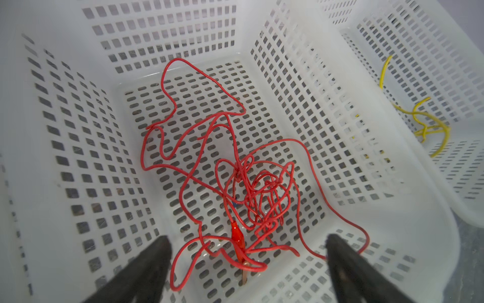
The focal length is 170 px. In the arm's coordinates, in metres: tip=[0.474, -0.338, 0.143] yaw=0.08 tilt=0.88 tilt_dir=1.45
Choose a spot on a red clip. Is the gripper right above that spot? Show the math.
Red clip: at (237, 236)
Going straight down, the gripper lands at: (220, 236)
Offset right in the picture: about 0.018 m
Offset up in the picture: about 0.001 m
Picture right, in the arm's axes = (cos(yaw), sin(yaw)) = (cos(0.08), sin(0.08)) = (0.997, 0.080)
Picture up, in the arm's axes = (-sin(yaw), cos(yaw)) = (-0.080, 0.997)
Move = offset right * picture right + offset up * picture up = 0.018 * (0.997, 0.080) + 0.001 * (-0.080, 0.997) = (0.018, 0.002) m
Target = tip + move = (0.474, -0.338) + (0.018, 0.002) = (0.492, -0.336) m
Distance to move = sqrt(0.018^2 + 0.002^2) = 0.018 m
Lined up (within 0.02 m)? 0.018 < 0.02, so yes
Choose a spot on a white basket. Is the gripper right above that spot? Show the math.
White basket: at (83, 215)
Going straight down, the gripper lands at: (220, 236)
Offset right in the picture: about -0.094 m
Offset up in the picture: about 0.017 m
Picture right, in the arm's axes = (cos(yaw), sin(yaw)) = (cos(0.08), sin(0.08)) = (0.997, 0.080)
Picture up, in the arm's axes = (-sin(yaw), cos(yaw)) = (-0.080, 0.997)
Move = offset right * picture right + offset up * picture up = -0.094 * (0.997, 0.080) + 0.017 * (-0.080, 0.997) = (-0.095, 0.009) m
Target = tip + move = (0.474, -0.338) + (-0.095, 0.009) = (0.379, -0.329) m
Distance to move = sqrt((-0.095)^2 + 0.009^2) = 0.095 m
Lined up (within 0.02 m)? 0.095 >= 0.02, so no
